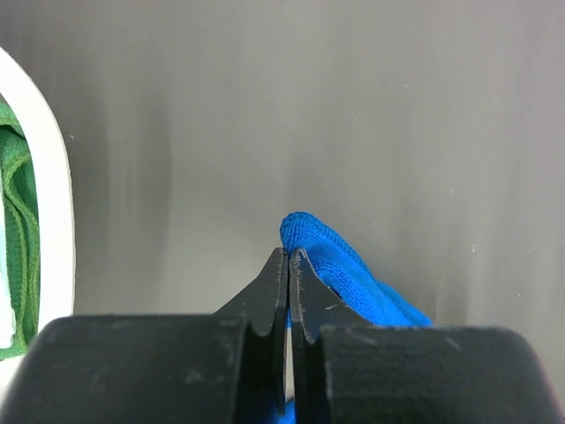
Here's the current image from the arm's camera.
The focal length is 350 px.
Is pixel (199, 386) further away from the camera than pixel (360, 248)?
1: Yes
2: No
-> 2: No
Which is closest to the camera between pixel (339, 36) and pixel (524, 145)?
1: pixel (524, 145)
2: pixel (339, 36)
-> 2: pixel (339, 36)
camera to pixel (7, 248) distance pls
1: 18.2 cm
2: 8.6 cm
3: 12.5 cm
4: 26.6 cm
-> 1: 18.2 cm
